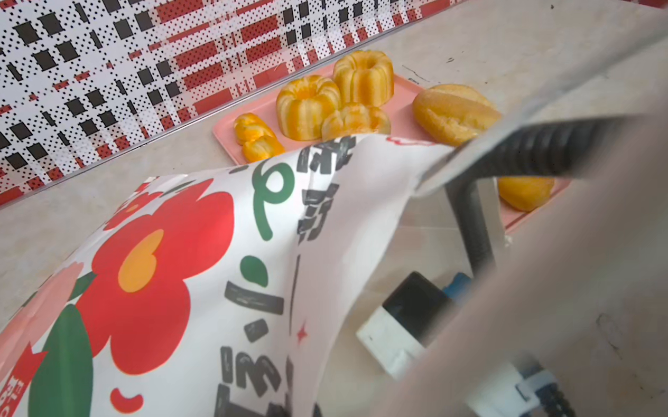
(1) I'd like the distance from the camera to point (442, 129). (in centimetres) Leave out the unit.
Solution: 39.9
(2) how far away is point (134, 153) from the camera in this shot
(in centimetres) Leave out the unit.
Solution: 50.9
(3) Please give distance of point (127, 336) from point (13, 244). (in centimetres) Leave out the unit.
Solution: 44.4
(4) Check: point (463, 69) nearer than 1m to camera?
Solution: yes
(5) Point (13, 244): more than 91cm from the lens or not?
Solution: no
